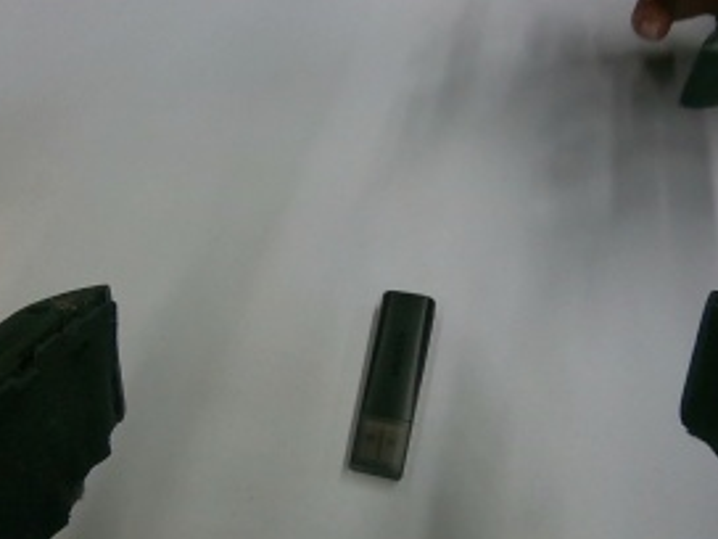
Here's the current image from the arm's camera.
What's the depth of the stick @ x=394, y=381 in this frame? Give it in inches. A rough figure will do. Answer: 7 in
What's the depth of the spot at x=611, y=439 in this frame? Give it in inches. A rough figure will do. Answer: 7 in
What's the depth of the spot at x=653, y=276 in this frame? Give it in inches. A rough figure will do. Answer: 8 in
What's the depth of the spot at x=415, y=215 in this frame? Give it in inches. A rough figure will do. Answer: 9 in
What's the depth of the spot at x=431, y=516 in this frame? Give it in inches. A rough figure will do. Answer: 6 in
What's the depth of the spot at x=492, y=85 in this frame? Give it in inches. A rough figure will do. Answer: 11 in
